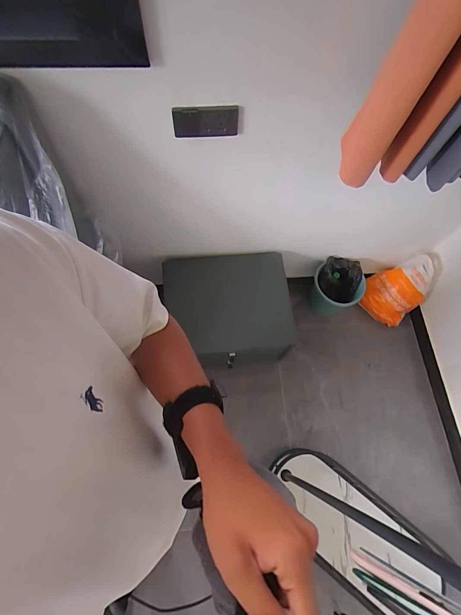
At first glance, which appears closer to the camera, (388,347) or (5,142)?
(5,142)

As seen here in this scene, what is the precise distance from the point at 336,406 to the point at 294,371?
9.72 inches

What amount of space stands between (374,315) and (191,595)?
4.675ft

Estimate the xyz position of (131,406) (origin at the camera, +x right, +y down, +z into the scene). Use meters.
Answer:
(-0.106, 0.106, 0.353)

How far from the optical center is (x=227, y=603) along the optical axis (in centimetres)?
22.2

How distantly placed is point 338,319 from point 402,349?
0.341 meters

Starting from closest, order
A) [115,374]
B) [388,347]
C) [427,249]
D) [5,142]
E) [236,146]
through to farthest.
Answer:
1. [115,374]
2. [5,142]
3. [236,146]
4. [427,249]
5. [388,347]

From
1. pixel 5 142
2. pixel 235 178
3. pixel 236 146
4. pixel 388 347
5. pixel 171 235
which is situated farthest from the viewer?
pixel 388 347

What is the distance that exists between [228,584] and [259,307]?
4.287 ft

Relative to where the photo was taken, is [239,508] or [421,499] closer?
[239,508]

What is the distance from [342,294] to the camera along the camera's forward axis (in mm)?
1495

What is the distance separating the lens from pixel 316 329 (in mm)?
1675

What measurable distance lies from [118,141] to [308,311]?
120.1 cm

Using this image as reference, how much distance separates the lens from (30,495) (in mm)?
208

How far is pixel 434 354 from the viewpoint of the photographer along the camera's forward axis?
159.1 centimetres

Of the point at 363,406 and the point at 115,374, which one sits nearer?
the point at 115,374

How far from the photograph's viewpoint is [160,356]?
15.59 inches

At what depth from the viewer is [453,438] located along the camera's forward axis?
152.8 cm

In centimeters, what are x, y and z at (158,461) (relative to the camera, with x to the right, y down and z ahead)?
(-8.3, 17.5, 37.5)

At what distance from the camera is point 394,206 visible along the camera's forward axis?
1107 millimetres

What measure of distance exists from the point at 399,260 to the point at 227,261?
80.2 centimetres

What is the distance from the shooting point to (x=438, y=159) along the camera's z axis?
664mm

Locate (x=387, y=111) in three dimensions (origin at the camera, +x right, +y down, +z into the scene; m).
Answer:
(0.292, -0.366, 0.612)
